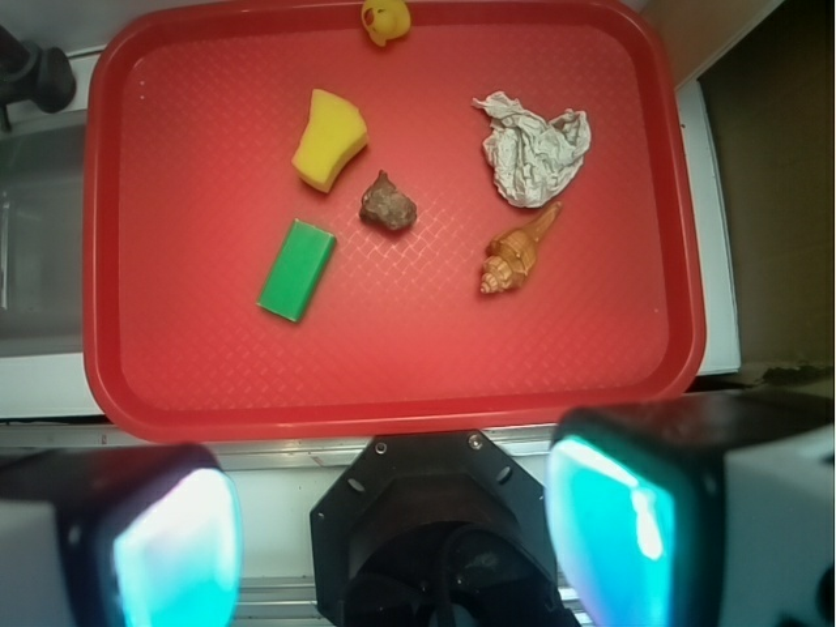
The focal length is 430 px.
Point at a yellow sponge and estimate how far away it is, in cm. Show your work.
Location: (335, 136)
Opposite edges: (318, 189), (345, 100)
Span in the image = √((345 - 318)² + (189 - 100)²) = 93 px
Real span ≈ 6.0 cm
Distance = focal length · real span / span in the image = 430 · 6.0 / 93 = 27.7 cm
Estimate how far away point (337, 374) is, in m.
0.281
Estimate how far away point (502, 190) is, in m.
0.284
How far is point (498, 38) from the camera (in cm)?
29.8
